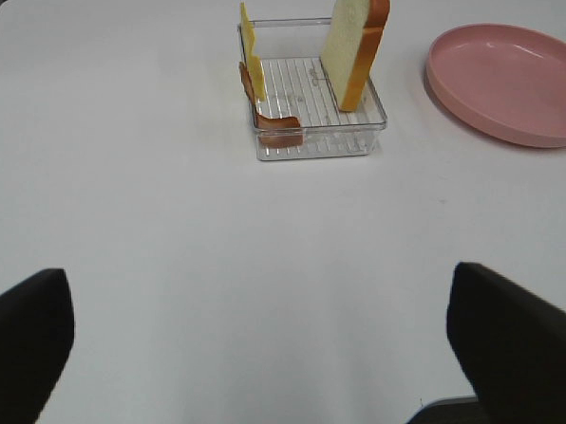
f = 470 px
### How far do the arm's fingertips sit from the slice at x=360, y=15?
408 mm

